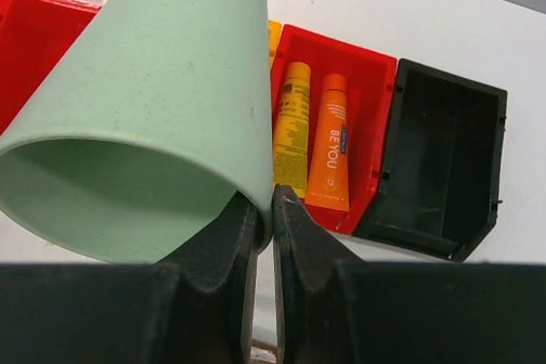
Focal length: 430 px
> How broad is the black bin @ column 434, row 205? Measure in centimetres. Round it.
12 cm
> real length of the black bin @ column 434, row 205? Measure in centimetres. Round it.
18 cm
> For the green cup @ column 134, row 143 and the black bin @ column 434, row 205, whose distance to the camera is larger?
the black bin
